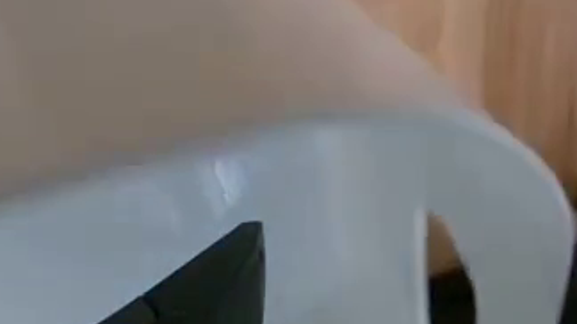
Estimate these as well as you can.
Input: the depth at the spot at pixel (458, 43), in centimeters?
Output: 13.4 centimeters.
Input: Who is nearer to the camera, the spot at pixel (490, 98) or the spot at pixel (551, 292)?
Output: The spot at pixel (551, 292).
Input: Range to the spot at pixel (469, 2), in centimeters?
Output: 12.7 centimeters.
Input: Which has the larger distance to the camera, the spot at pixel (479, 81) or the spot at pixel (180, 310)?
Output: The spot at pixel (479, 81).
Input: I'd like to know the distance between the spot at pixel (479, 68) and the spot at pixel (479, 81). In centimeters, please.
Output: 0.4 centimeters.
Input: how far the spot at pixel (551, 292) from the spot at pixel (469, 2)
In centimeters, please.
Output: 7.3 centimeters.
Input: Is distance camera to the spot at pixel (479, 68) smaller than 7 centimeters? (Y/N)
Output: N.
